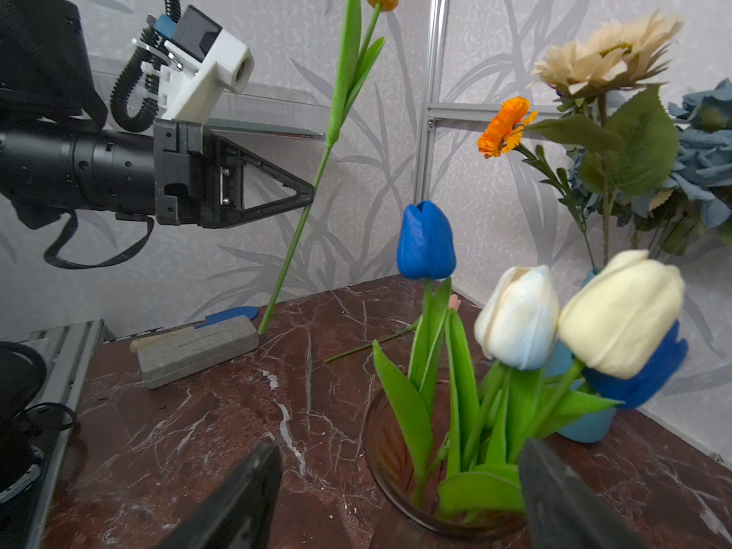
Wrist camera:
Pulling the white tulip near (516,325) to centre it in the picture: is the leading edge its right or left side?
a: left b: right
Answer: a
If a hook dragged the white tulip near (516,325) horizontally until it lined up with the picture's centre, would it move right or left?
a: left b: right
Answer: a
